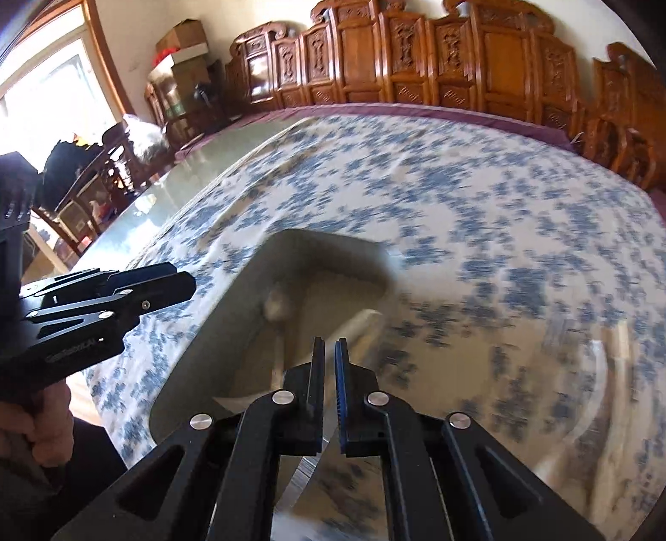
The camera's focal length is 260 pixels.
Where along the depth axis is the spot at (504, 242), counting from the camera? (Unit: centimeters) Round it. 24 centimeters, roughly.
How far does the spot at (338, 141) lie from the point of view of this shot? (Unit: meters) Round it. It's roughly 0.49 meters from the lens.
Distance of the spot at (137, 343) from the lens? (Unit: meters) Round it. Its depth is about 0.25 meters.
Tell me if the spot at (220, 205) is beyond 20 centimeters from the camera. yes
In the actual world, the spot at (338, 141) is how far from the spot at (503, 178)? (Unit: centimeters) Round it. 32 centimeters or so.
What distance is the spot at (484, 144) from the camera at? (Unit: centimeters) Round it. I'd estimate 41 centimeters.
